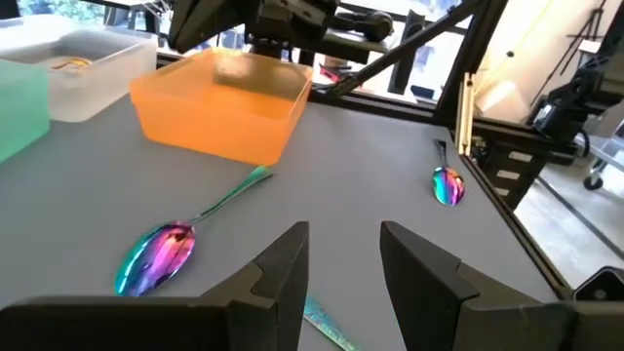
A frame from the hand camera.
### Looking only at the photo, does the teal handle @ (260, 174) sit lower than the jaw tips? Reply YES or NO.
NO

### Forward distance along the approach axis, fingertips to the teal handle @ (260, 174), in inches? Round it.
10

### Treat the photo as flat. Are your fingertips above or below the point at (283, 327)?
above

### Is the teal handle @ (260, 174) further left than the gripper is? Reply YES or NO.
YES

